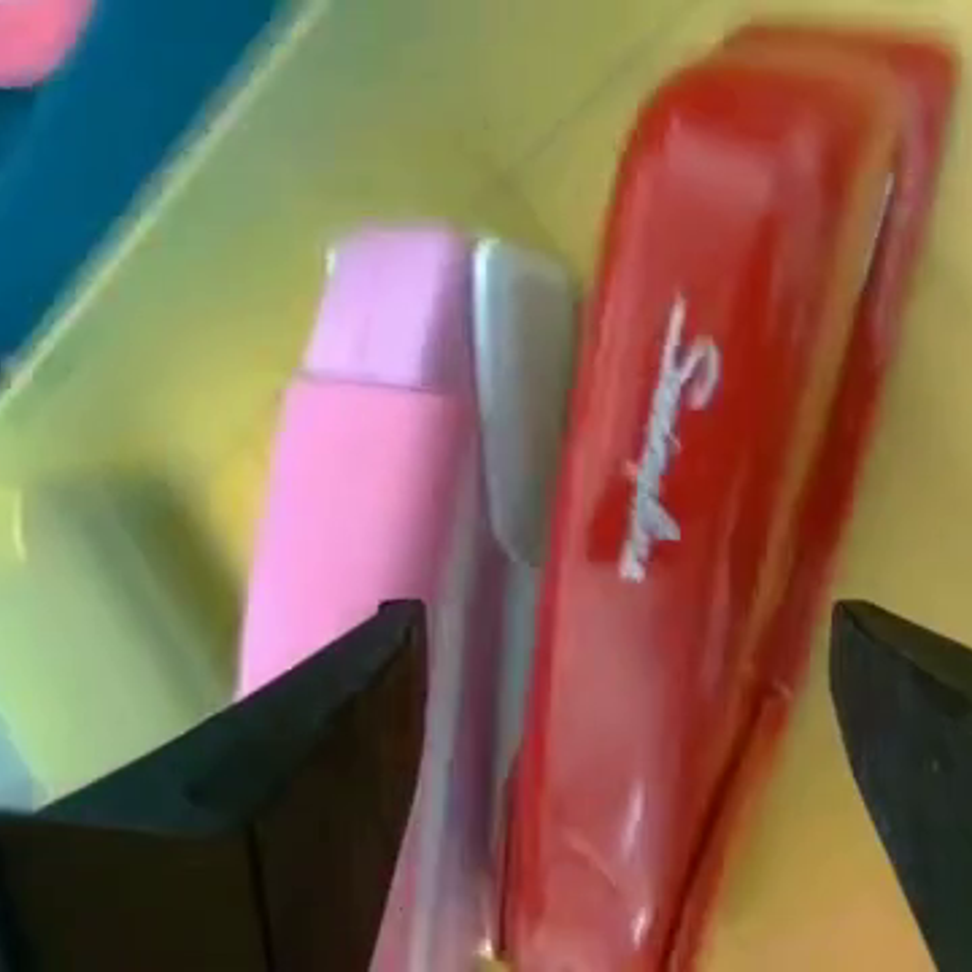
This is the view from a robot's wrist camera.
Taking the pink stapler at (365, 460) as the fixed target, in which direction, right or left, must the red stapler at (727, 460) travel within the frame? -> Left.
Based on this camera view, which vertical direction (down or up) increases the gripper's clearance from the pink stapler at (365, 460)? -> Down.
